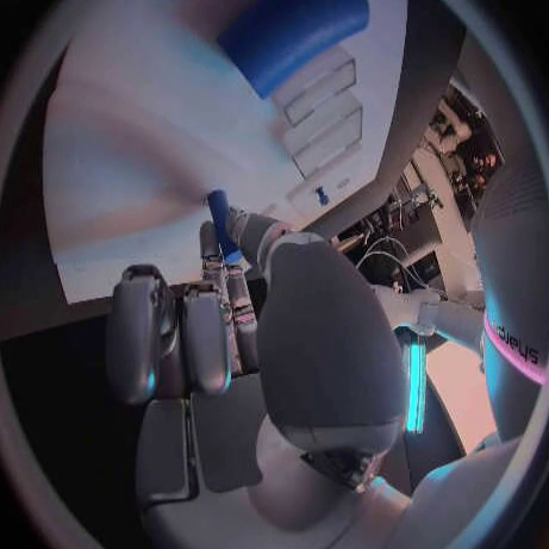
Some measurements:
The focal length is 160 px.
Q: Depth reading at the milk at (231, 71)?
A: Not visible
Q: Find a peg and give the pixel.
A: (217, 214)
